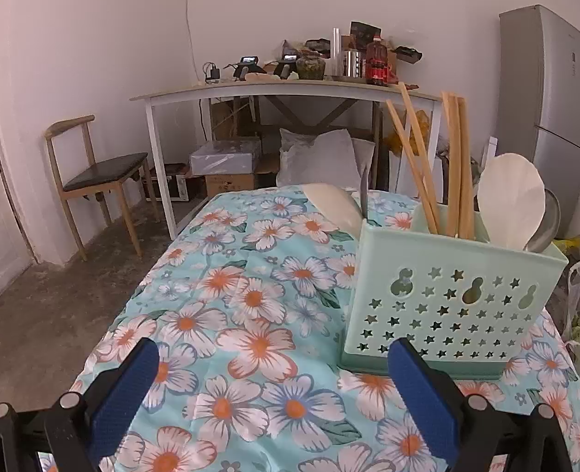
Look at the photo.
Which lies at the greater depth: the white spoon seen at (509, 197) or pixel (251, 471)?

white spoon seen at (509, 197)

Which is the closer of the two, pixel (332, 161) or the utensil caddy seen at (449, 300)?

utensil caddy seen at (449, 300)

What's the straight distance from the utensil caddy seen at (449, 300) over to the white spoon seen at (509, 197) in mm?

103

